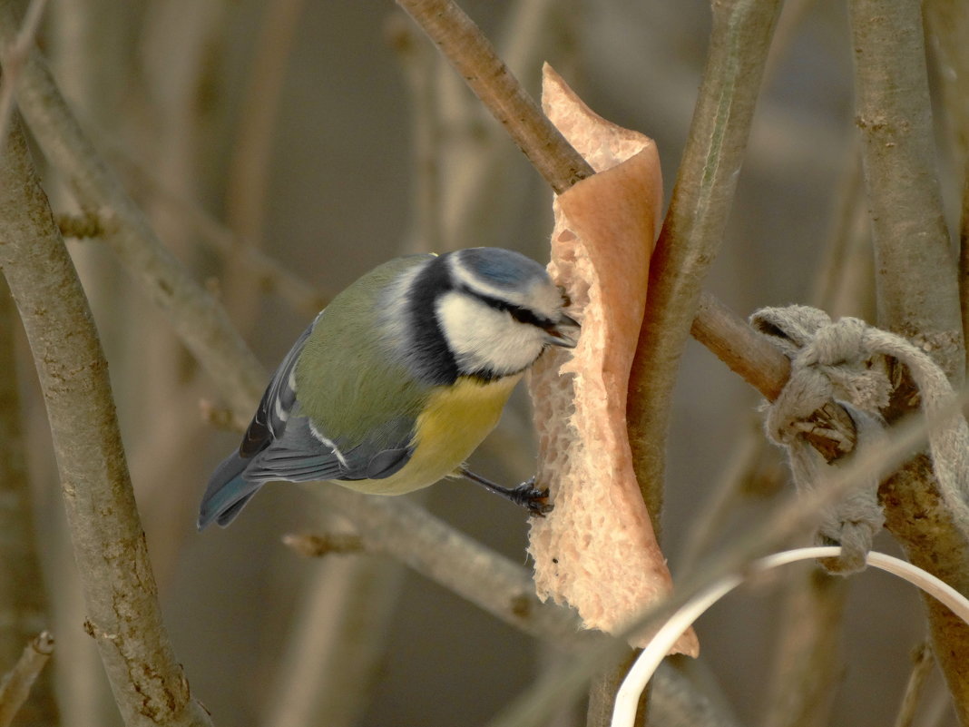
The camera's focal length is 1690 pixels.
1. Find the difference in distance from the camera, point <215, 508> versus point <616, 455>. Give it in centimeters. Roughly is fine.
17
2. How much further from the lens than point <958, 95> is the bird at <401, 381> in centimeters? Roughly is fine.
8
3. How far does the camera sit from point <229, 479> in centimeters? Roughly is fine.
51
